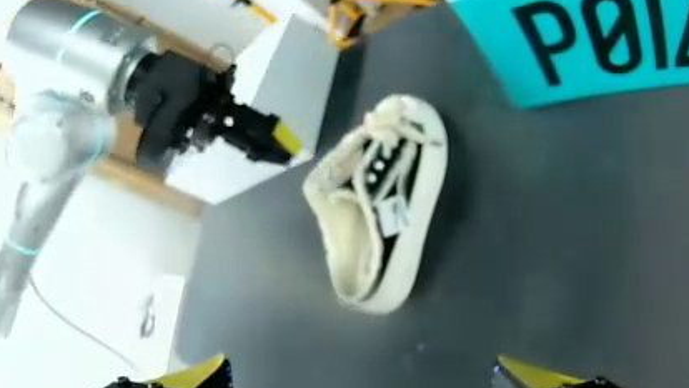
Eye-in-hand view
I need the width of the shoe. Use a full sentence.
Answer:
The real-world width of the shoe is close to 13.5 cm.
